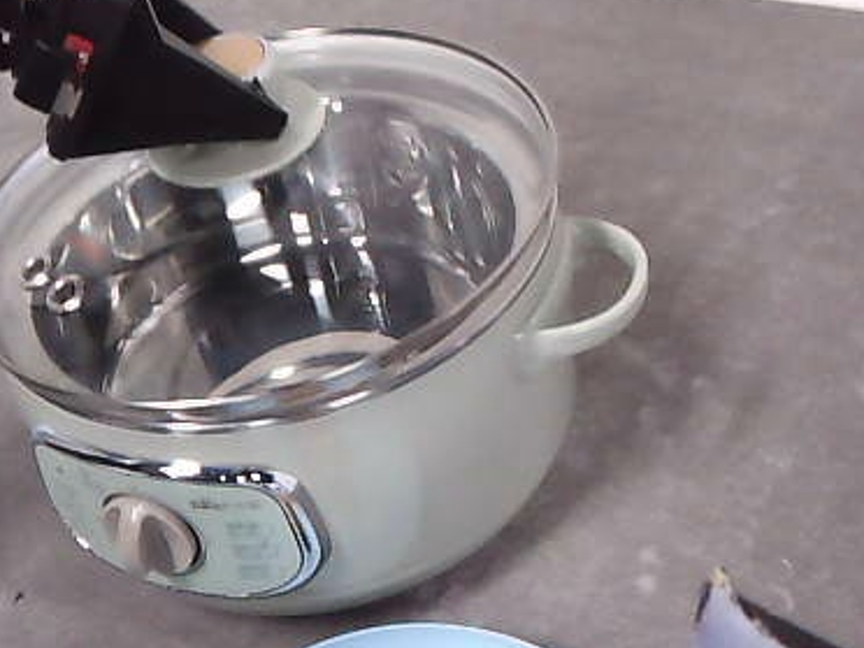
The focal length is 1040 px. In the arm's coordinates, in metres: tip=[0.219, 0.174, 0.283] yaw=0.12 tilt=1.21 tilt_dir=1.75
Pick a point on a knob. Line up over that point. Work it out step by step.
Knob: at (154, 537)
Spot straight below the gripper: below the image
Error right in the image ≈ -0.089 m
Error up in the image ≈ 0.170 m
Image right, in the arm's axes = (cos(yaw), sin(yaw)) = (cos(0.12), sin(0.12)) = (0.993, 0.120)
Image up, in the arm's axes = (-sin(yaw), cos(yaw)) = (-0.120, 0.993)
Move = error right · image right + error up · image up = -0.089 · (0.993, 0.120) + 0.170 · (-0.120, 0.993) = (-0.109, 0.158) m
Target = tip + move = (0.219, 0.174) + (-0.109, 0.158) = (0.110, 0.332) m
Length of the move = √((-0.109)² + 0.158²) = 0.192 m
Already lined up (within 0.02 m)? 0.192 ≥ 0.02, so no
